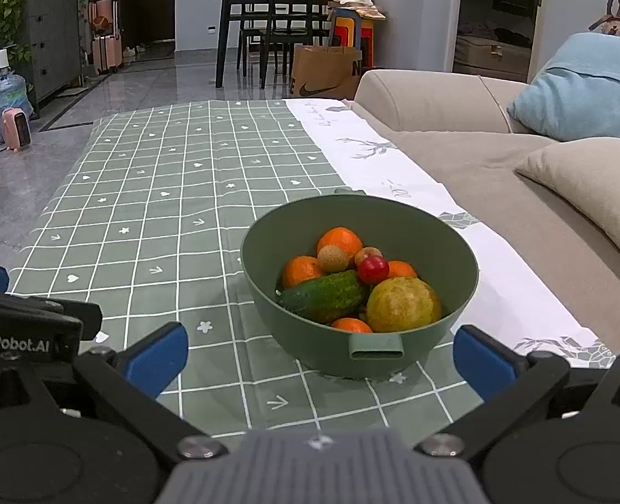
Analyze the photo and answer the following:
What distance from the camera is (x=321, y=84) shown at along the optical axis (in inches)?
100.23

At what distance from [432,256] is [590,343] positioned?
0.195 metres

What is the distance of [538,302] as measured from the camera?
40.4 centimetres

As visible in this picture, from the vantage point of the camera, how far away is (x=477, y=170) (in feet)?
2.280

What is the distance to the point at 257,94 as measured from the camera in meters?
2.847

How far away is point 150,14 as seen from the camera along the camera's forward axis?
15.531 ft

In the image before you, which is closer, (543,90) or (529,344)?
(529,344)

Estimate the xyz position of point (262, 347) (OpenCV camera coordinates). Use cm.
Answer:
(-4.1, 8.2, 34.9)

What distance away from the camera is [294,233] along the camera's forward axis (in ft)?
1.329

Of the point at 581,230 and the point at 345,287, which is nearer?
the point at 345,287

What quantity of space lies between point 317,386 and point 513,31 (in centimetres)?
484.3

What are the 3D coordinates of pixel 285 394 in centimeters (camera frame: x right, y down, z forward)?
(-1.9, 11.0, 30.8)

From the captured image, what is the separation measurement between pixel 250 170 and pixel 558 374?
2.033ft

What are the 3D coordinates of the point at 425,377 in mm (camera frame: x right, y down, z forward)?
(95, 105, 325)

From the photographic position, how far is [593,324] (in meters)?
0.378

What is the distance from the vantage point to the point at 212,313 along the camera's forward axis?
380 mm

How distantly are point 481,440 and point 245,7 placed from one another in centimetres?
372.5

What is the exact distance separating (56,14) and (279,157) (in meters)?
3.174

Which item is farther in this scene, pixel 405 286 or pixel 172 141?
pixel 172 141

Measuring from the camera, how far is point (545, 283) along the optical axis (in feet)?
1.422

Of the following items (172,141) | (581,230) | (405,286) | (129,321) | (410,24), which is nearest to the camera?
(405,286)

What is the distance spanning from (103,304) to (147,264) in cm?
7.5

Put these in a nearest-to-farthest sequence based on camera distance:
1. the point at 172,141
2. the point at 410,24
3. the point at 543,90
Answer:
the point at 172,141
the point at 543,90
the point at 410,24
